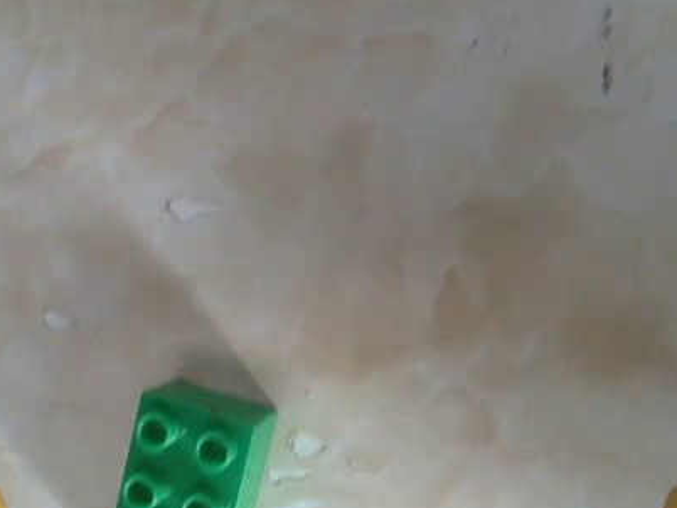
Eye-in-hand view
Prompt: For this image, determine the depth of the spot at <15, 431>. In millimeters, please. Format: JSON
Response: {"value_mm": 195}

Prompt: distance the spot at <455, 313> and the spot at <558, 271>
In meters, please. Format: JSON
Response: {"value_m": 0.027}

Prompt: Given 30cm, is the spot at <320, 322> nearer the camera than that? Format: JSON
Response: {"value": true}

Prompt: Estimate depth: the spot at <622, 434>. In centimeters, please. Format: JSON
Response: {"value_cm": 16.1}

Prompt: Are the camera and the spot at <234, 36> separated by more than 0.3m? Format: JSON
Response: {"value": false}

